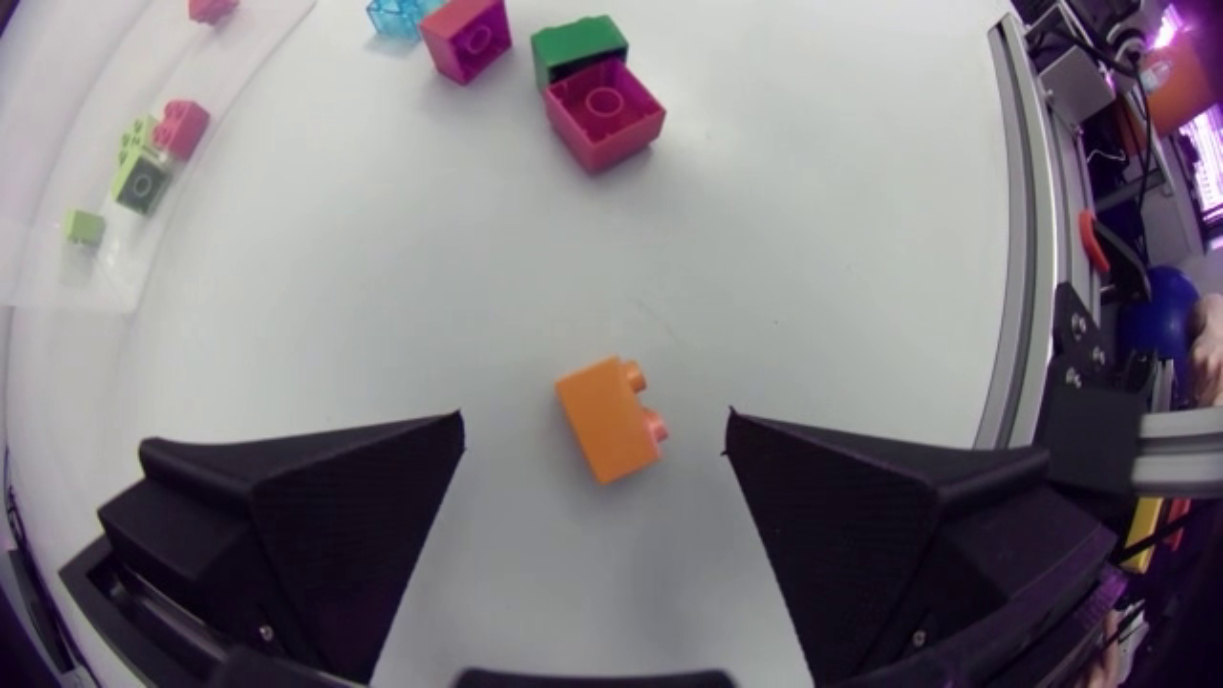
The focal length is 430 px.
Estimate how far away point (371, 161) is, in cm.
15.8
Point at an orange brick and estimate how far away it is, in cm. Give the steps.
Location: (612, 419)
Edges: (591, 366), (636, 471)
Size in the image = √((636 − 591)² + (471 − 366)²) = 114 px
True size ≈ 3.2 cm
Distance from the camera = focal length × true size / size in the image = 430 × 3.2 / 114 = 12.1 cm
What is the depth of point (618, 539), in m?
0.138
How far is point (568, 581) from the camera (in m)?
0.135
